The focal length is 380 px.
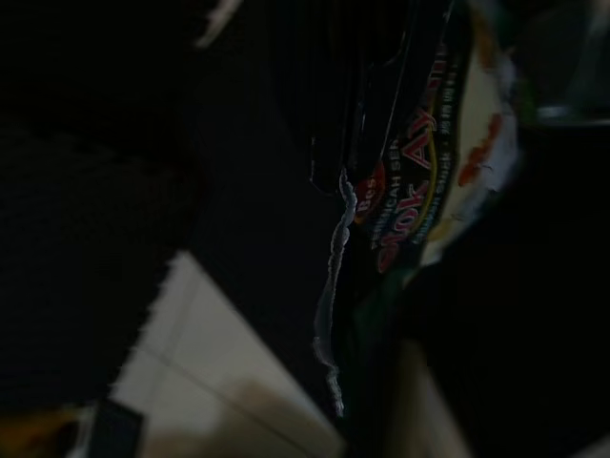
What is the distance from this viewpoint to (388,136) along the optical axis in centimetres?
7.9

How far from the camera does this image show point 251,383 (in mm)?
771

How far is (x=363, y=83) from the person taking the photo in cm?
6.7

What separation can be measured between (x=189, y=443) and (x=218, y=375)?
18.8 cm

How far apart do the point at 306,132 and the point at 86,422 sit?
1.067m

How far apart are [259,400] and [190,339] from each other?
0.195 metres

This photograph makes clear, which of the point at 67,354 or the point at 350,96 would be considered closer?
the point at 350,96

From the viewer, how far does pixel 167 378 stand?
0.839 meters

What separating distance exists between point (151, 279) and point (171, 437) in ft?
1.216

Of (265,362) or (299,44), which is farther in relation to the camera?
(265,362)

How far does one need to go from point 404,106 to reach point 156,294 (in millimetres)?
823

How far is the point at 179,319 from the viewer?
2.669 ft

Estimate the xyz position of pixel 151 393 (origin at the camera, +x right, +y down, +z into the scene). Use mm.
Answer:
(-354, 359, 859)

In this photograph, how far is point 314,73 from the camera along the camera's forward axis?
0.068 m

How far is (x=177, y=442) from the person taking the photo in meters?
0.847

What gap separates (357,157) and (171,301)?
31.90 inches

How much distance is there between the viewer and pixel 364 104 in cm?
7.1

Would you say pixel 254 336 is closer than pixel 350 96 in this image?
No

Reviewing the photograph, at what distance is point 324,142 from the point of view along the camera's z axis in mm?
82

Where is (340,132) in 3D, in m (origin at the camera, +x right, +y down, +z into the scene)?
(0.007, -0.021, 0.078)

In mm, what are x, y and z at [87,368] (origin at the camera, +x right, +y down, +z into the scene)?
(-470, 284, 806)
